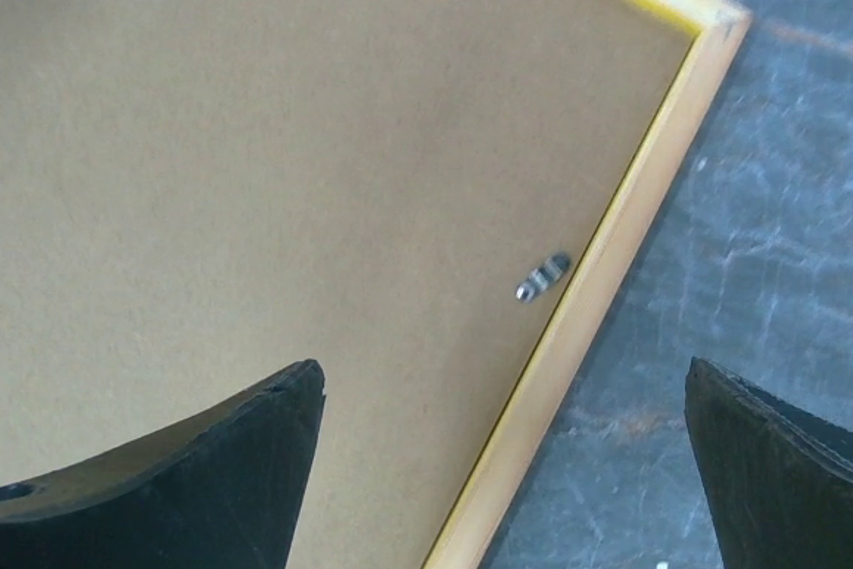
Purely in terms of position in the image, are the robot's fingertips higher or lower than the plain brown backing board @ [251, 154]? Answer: Lower.
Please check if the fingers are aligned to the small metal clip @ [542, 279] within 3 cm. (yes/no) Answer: No.
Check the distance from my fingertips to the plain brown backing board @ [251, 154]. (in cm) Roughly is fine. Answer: ~14 cm.
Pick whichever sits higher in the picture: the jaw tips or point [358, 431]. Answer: The jaw tips.
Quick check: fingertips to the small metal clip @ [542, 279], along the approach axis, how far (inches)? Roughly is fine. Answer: ~3 in.
